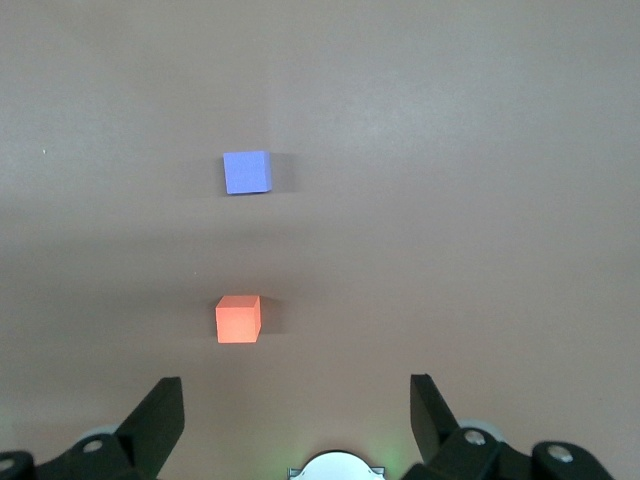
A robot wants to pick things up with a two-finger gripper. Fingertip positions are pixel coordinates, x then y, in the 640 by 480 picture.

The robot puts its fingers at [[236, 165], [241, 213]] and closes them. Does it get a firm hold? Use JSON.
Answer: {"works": false, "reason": "finger_hits_object"}

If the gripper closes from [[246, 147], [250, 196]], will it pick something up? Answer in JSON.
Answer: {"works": true}

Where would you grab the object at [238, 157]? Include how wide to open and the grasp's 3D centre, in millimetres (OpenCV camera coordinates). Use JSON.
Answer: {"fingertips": [[223, 172], [277, 171]], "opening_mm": 85, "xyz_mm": [-114, -109, 607]}

